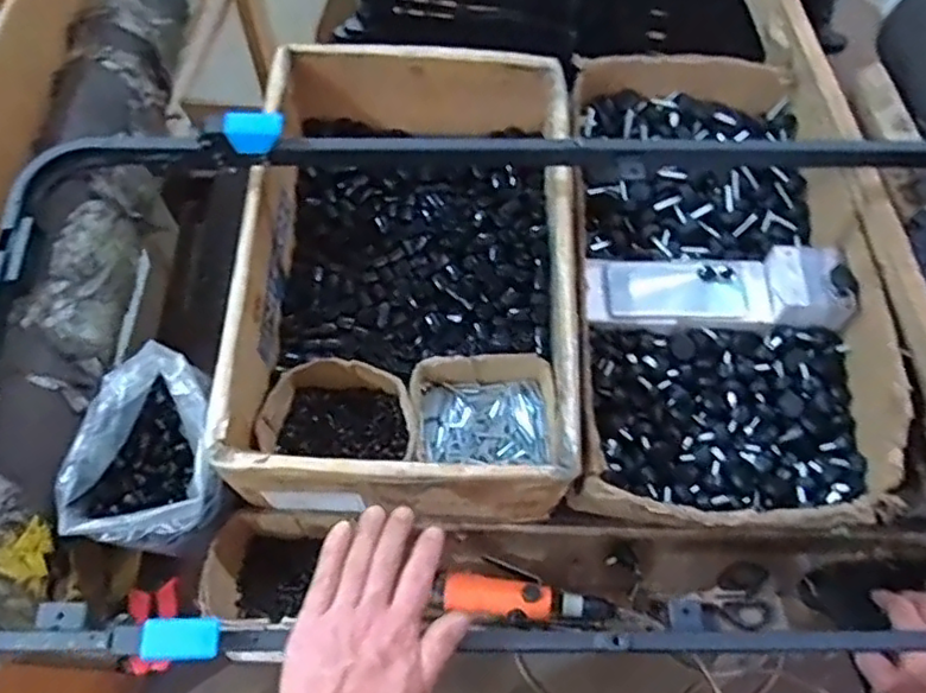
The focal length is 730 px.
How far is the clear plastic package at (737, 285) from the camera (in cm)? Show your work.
Edge pixels: (585, 292), (855, 292)
Real span ≈ 31.5 cm
Span in the image = 855 - 585 = 270 px
Depth = focal length · real span / span in the image = 730 · 31.5 / 270 = 85.2 cm
